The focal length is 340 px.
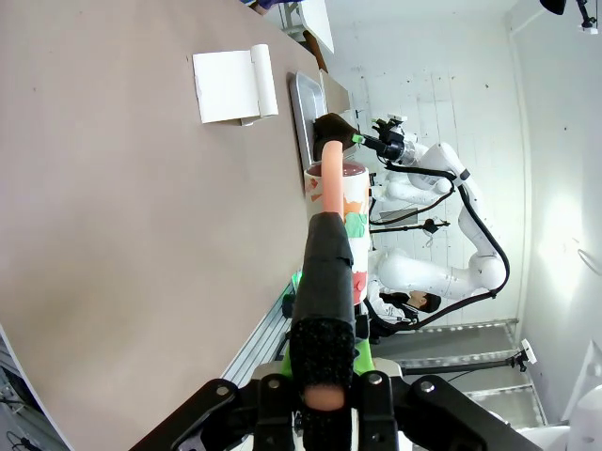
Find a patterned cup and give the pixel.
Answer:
[358,211]

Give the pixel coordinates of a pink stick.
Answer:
[332, 183]

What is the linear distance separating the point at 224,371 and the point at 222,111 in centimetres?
36.6

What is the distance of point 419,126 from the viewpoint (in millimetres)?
3631

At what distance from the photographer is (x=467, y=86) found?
3.309m

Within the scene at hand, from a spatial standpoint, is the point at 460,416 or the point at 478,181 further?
the point at 478,181

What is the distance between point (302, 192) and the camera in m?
0.868

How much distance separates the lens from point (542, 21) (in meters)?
2.183

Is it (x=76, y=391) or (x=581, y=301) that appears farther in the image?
(x=581, y=301)

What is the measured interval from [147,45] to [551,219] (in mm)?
3602

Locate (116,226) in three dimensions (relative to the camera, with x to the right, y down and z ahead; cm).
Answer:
(-17.6, -0.3, 28.9)

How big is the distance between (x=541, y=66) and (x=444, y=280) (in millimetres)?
2960

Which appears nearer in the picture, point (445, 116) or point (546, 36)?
point (546, 36)

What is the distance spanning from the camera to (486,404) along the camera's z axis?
2.685m

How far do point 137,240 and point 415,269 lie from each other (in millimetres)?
911

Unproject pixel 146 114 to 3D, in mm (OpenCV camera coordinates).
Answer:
(-172, -127, 333)

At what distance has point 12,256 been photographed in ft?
0.593

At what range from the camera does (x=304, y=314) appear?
0.099 meters

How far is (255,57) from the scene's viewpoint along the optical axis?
44.4cm
